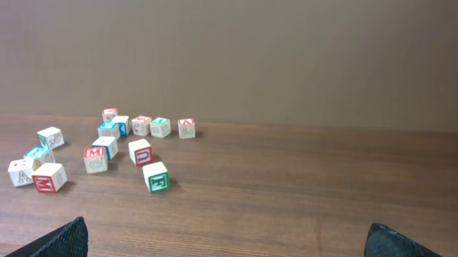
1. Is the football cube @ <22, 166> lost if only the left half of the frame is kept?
no
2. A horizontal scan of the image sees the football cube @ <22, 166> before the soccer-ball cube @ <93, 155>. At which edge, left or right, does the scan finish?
right
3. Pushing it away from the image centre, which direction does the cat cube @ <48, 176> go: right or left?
left
